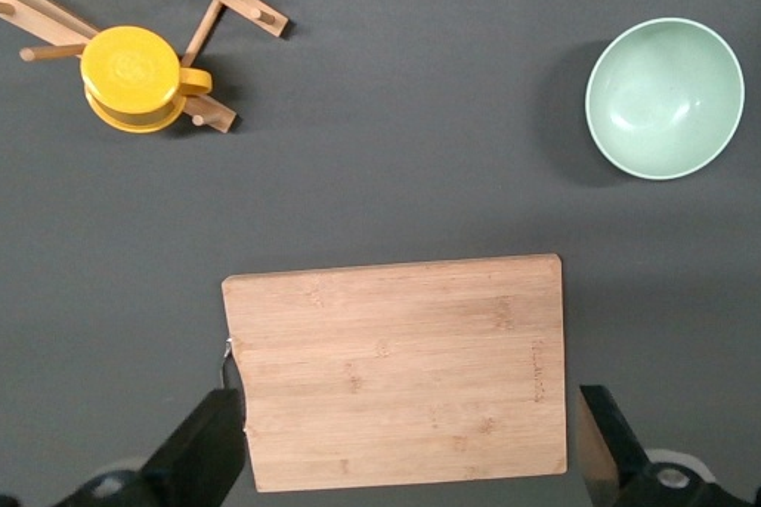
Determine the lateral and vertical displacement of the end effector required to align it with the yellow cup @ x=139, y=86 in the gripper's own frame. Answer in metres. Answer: The sideways and vertical offset from the gripper's axis to the yellow cup @ x=139, y=86 is 0.224 m to the left and 0.130 m up.
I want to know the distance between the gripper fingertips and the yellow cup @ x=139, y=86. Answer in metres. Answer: Approximately 0.381 m.
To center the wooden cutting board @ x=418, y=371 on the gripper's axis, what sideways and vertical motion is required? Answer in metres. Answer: Shift 0.020 m to the left and 0.140 m down.
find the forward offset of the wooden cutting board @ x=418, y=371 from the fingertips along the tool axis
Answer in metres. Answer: About 0.403 m, forward only.
